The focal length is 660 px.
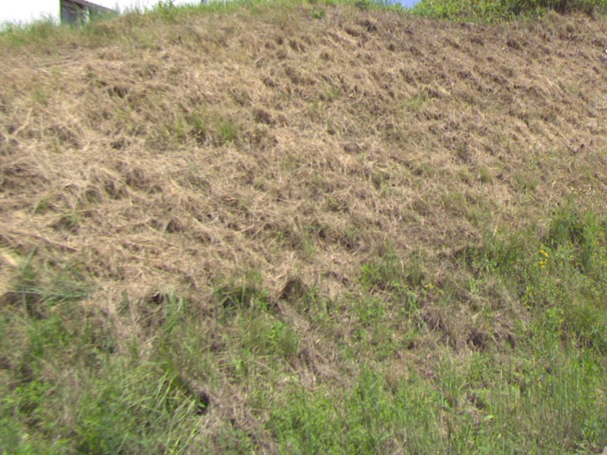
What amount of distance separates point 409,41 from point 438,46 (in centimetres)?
43

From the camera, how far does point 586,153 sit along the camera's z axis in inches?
245

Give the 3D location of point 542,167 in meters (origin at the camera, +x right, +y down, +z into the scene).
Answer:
(2.16, -0.52, 5.74)

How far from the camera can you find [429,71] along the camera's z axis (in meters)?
6.37

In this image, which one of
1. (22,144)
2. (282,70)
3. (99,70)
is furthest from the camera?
(282,70)

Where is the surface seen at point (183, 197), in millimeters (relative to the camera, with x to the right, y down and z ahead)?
(-700, -178, 4108)

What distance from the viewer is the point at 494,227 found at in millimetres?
4667

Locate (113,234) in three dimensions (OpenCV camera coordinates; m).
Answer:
(-1.00, 0.03, 3.74)

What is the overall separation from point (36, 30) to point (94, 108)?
4.23 feet

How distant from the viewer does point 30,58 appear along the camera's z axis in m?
4.92

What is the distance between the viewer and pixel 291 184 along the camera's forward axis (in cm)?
452

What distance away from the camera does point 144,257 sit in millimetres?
3661

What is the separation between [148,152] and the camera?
171 inches

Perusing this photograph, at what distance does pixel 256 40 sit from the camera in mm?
5883

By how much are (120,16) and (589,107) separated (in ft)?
16.1

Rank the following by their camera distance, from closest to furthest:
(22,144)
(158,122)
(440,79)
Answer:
(22,144)
(158,122)
(440,79)

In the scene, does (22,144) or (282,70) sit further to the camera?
(282,70)

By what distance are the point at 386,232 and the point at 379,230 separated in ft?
0.17

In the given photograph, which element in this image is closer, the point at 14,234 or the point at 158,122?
the point at 14,234

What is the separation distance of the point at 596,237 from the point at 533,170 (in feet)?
4.74

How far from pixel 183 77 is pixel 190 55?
0.43 metres

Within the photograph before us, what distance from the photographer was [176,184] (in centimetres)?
425
